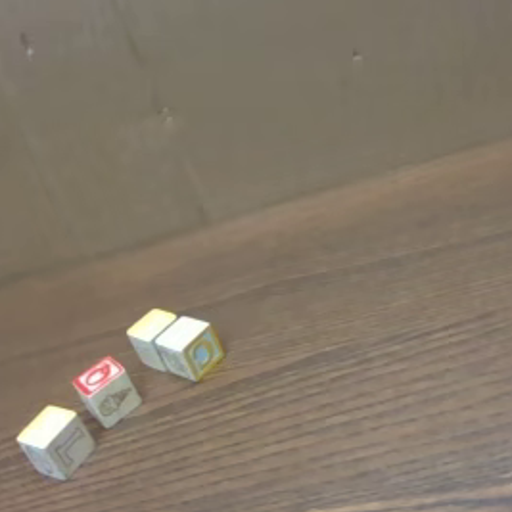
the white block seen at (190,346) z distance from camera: 42.2 centimetres
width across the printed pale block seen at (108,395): 3.1 centimetres
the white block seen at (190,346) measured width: 4.1 centimetres
